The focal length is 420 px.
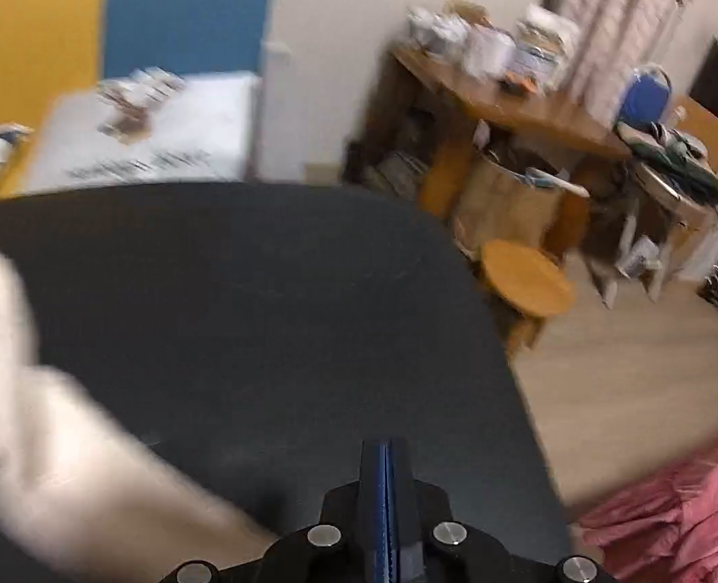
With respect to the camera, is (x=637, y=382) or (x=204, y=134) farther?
(x=637, y=382)

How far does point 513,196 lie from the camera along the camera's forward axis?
2.960 ft

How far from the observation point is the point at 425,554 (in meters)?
0.069

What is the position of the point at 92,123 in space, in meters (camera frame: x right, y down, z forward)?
(-0.475, -0.319, 0.600)

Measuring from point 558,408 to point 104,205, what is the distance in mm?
1082

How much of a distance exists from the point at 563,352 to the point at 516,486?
40.53 inches

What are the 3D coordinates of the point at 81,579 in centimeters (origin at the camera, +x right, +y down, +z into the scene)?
(-15.2, 14.5, 14.5)

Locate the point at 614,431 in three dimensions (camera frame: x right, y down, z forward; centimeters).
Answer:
(72.5, 37.5, 97.3)

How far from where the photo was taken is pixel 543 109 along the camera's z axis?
2.811 ft

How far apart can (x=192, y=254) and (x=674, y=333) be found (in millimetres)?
1777

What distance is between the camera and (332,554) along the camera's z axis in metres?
0.069

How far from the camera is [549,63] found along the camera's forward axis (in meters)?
0.901

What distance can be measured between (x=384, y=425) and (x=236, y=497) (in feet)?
0.335

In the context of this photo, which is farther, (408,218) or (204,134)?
(204,134)

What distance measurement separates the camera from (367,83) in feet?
3.806

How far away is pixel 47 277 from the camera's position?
27.8cm

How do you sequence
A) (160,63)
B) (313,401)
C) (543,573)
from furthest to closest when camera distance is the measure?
(160,63)
(313,401)
(543,573)

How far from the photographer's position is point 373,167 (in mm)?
1208

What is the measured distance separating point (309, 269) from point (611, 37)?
1263 mm

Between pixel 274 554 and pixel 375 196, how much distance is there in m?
0.401

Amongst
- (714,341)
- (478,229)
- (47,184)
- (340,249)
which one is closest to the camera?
(340,249)

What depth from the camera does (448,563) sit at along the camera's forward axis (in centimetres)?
6.6
